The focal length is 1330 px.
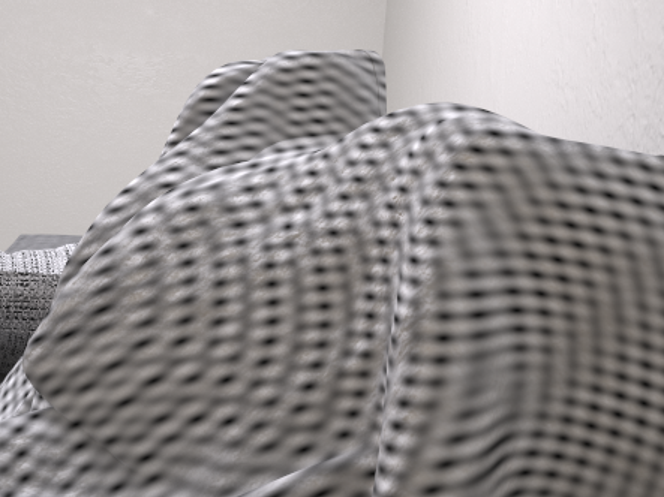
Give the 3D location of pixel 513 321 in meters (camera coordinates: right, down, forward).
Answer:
(0.10, 0.04, 0.77)

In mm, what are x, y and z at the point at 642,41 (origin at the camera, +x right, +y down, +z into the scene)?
(351, -235, 1488)

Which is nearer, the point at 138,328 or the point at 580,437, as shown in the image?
the point at 580,437

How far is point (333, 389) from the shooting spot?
2.63 feet

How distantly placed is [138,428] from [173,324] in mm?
68

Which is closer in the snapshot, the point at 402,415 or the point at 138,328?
the point at 402,415

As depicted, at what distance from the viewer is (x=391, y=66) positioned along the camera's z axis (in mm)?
6069

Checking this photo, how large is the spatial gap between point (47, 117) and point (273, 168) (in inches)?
246

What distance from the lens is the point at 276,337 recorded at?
32.5 inches

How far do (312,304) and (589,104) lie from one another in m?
1.01

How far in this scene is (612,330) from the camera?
2.57 ft

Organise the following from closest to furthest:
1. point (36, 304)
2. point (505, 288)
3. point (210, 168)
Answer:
point (505, 288), point (210, 168), point (36, 304)

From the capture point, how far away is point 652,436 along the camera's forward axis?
787 millimetres

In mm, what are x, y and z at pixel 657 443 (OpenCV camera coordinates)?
(189, 113, 787)

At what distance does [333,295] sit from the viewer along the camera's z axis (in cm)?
82

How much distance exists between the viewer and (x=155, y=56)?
22.8 feet

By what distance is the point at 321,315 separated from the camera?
820mm

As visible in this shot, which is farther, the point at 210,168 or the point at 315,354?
the point at 210,168

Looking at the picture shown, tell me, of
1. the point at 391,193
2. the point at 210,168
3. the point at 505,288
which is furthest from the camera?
the point at 210,168

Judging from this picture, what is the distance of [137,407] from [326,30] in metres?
6.24

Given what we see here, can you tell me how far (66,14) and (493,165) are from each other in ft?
21.1

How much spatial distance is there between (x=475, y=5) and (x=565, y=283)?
2359 mm

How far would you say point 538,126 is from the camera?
6.95 feet
